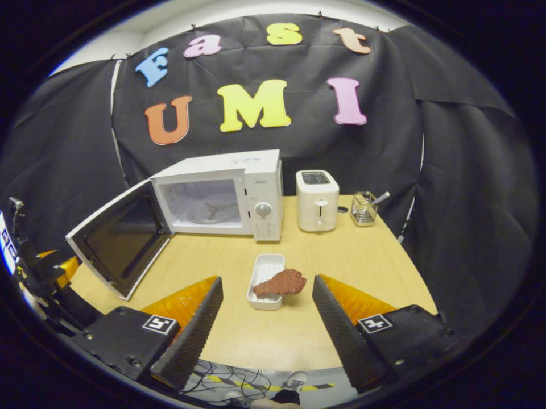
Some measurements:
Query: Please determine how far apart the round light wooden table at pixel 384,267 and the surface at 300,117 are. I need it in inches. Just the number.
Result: 31.1
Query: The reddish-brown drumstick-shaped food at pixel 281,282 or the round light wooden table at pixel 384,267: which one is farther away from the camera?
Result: round light wooden table
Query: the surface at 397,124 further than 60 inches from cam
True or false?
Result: false
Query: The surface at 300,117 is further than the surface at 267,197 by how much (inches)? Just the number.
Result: 12.5
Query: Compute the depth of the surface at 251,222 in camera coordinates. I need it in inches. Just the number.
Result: 20.9
